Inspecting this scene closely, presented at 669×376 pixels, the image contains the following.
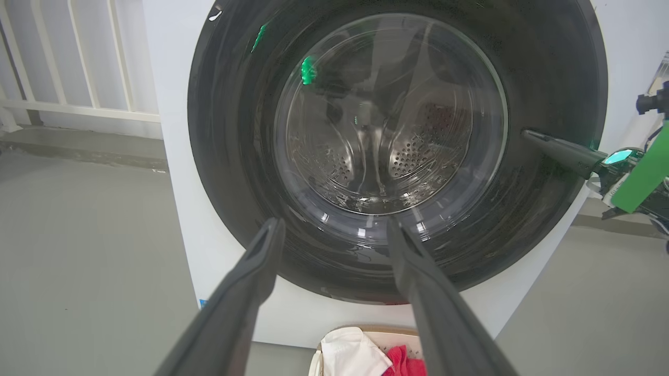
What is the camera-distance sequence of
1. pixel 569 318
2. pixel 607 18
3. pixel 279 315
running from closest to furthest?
pixel 607 18, pixel 279 315, pixel 569 318

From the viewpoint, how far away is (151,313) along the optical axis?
2.006 ft

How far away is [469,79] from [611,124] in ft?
0.651

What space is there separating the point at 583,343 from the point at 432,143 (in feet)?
2.573

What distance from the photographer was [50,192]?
0.998m

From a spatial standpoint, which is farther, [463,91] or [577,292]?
[577,292]

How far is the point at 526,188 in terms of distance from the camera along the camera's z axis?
0.322 m

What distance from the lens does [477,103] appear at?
314mm

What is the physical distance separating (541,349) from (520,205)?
57.3 cm

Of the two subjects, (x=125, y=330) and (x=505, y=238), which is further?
(x=125, y=330)

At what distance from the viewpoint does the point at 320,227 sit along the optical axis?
40.8 cm

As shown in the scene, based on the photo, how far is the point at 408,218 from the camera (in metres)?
0.421

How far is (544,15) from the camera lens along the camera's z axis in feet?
0.758

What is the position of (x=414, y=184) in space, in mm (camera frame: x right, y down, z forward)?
(125, -28, 402)

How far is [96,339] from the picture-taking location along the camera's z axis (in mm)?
538

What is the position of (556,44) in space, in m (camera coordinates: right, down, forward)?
(0.221, -0.159, 0.242)

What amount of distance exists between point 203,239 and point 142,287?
41.9cm
